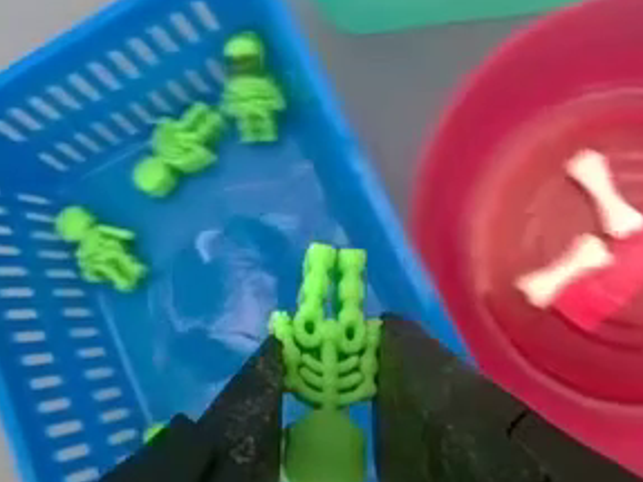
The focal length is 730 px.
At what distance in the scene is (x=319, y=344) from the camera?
0.333 ft

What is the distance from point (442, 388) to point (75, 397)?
154mm

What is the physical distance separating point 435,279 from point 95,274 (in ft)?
0.357

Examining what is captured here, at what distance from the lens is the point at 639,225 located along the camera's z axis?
212 mm

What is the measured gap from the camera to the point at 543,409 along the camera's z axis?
208 mm

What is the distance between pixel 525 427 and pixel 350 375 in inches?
1.22

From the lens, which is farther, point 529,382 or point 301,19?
point 301,19

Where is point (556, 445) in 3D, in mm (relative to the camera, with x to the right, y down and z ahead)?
(22, 19, 72)

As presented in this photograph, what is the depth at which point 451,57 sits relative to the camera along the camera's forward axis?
23.4 centimetres

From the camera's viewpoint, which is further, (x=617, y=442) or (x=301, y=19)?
(x=301, y=19)

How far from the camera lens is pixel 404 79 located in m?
0.236

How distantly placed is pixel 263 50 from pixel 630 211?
0.371ft

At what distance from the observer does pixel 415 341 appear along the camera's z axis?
99 millimetres

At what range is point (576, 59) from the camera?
0.663 ft

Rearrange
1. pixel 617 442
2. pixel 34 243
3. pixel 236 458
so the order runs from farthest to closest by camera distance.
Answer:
pixel 34 243
pixel 617 442
pixel 236 458

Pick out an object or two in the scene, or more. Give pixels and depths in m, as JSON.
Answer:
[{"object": "blue basket", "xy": [48, 299], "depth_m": 0.217}]

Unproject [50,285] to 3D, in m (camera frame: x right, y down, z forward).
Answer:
(-0.085, 0.014, 0.220)

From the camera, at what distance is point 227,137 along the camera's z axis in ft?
0.782
